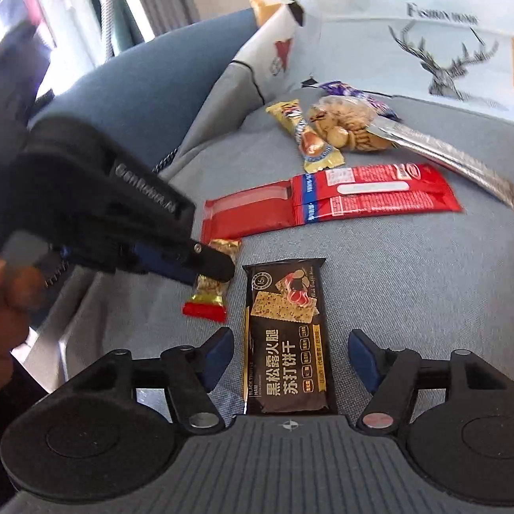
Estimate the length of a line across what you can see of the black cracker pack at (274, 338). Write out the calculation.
Physical size ≈ 4.0 cm
Edge pixels: (244, 340), (327, 335)
Size in pixels = sqrt((327 - 244)^2 + (340 - 335)^2) = 83 px
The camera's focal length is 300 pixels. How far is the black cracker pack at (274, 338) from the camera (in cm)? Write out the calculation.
Depth = focal length * physical size / size in pixels = 300 * 4.0 / 83 = 14.5 cm
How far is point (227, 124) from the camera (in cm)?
34.2
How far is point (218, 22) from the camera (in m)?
0.316
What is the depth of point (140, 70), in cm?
23.5
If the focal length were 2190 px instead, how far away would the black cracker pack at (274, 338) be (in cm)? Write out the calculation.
Depth = focal length * physical size / size in pixels = 2190 * 4.0 / 83 = 105.5 cm
